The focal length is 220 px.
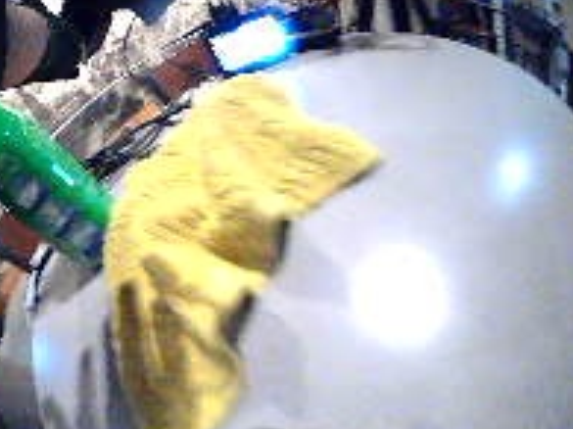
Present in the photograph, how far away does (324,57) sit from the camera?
0.370 m

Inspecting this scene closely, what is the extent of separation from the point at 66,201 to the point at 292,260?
0.537 ft

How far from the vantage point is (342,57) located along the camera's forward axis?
0.348m

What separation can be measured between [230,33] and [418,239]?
1.508ft

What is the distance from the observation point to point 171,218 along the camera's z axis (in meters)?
0.115

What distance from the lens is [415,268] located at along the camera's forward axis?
97 mm

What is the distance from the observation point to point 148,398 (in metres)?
0.069

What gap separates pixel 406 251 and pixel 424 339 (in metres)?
0.043

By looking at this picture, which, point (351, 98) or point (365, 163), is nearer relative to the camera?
point (365, 163)

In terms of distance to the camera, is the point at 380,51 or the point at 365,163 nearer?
the point at 365,163

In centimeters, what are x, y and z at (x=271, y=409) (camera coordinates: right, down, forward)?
(-0.2, 8.0, 7.0)

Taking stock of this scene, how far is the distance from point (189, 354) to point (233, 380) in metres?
0.022

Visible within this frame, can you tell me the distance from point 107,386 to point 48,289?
0.173 metres

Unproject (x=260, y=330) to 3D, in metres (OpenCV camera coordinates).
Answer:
(-0.011, 0.055, 0.096)

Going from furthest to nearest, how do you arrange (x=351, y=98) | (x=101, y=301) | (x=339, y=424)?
(x=351, y=98)
(x=101, y=301)
(x=339, y=424)

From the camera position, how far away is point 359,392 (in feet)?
0.227

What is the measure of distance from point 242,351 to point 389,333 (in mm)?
66

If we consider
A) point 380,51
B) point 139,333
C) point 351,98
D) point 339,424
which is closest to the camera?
point 339,424

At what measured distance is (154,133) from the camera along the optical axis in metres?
0.277

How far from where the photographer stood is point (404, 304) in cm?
8.8

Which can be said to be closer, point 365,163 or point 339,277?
point 339,277

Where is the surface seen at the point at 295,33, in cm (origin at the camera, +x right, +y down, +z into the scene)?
(3.5, -39.0, 40.3)

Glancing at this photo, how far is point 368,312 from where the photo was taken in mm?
90
